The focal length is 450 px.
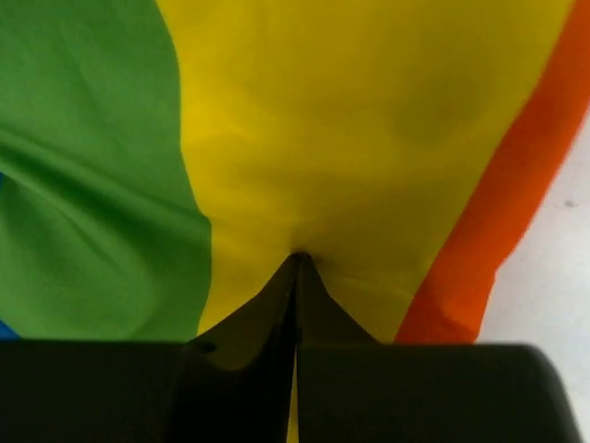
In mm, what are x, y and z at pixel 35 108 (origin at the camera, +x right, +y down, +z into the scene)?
(-74, -32, 128)

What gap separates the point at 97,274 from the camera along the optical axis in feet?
0.507

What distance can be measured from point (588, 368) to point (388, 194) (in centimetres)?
9.9

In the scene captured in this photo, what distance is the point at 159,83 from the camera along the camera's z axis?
12.1 cm

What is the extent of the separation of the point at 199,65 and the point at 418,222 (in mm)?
74

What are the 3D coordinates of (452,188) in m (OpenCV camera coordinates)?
(0.043, -0.009, 0.120)

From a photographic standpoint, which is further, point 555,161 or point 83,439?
point 555,161

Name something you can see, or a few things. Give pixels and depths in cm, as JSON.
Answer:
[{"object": "shorts", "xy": [385, 83], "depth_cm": 10.9}]

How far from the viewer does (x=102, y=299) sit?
0.158 m

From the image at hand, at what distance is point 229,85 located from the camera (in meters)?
0.117

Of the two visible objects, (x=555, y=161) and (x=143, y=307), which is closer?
(x=555, y=161)

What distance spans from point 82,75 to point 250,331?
0.087 meters

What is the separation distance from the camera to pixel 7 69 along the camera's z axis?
0.125m

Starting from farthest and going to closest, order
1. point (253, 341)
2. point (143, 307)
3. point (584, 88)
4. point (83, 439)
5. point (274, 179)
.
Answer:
point (143, 307)
point (274, 179)
point (584, 88)
point (253, 341)
point (83, 439)

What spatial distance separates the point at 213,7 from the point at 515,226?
3.96 inches

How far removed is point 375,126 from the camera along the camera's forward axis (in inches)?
4.50

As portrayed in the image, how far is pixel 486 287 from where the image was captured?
13.6cm

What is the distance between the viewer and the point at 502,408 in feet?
0.099
